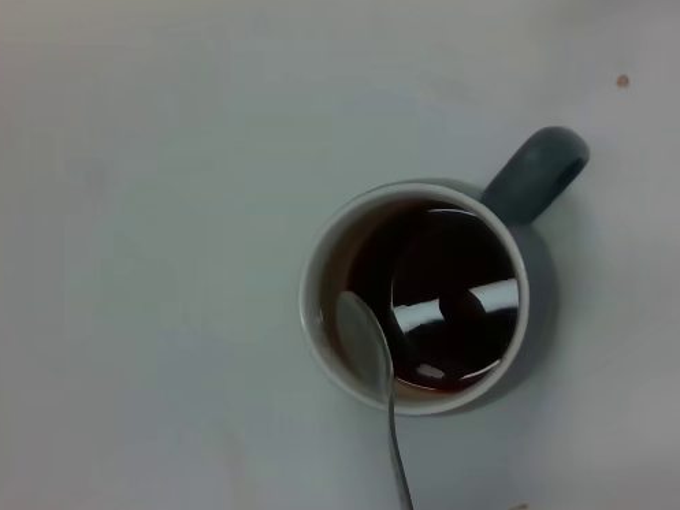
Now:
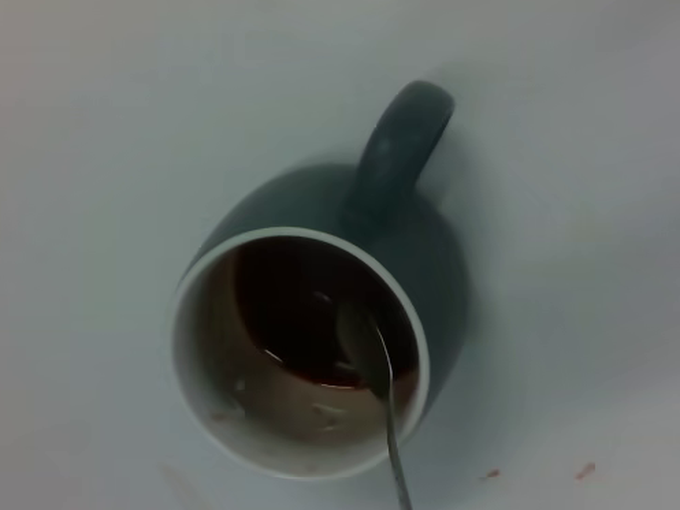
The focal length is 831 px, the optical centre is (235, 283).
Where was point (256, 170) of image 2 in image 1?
[397, 184]
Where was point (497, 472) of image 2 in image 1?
[526, 506]
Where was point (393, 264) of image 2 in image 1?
[516, 241]
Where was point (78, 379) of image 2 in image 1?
[177, 325]
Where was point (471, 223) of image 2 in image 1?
[567, 275]
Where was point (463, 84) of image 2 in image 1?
[594, 158]
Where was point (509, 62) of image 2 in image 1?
[637, 150]
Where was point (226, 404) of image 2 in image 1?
[328, 336]
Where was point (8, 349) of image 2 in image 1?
[126, 283]
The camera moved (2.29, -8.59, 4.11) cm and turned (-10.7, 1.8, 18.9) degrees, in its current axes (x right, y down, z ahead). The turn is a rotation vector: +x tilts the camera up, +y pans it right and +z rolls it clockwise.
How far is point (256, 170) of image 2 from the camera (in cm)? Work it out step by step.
Match in image 1: (397, 184)
Lens distortion: small
With the camera's turn undone = (397, 184) rotated by (10.7, -1.8, -18.9) degrees = (309, -21)
Parallax in y = -21 - 170 = -191 px
Pixels from centre = -21 - 283 = -304 px
Depth = (focal length × move down - pixels from centre × move ahead) / parallax = (831 × (-8.59) - (-304) × 4.11) / (-191) = (-7138.29 - (-1249.44)) / (-191) = -5888.85 / (-191) = 30.8 cm
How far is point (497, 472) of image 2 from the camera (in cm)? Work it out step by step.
Match in image 1: (526, 506)
Lens distortion: small
With the camera's turn undone = (526, 506) rotated by (10.7, -1.8, -18.9) degrees = (521, 250)
Parallax in y = 250 - 472 = -222 px
Pixels from centre = 250 - 283 = -33 px
Depth = (focal length × move down - pixels from centre × move ahead) / parallax = (831 × (-8.59) - (-33) × 4.11) / (-222) = (-7138.29 - (-135.63)) / (-222) = -7002.66 / (-222) = 31.5 cm
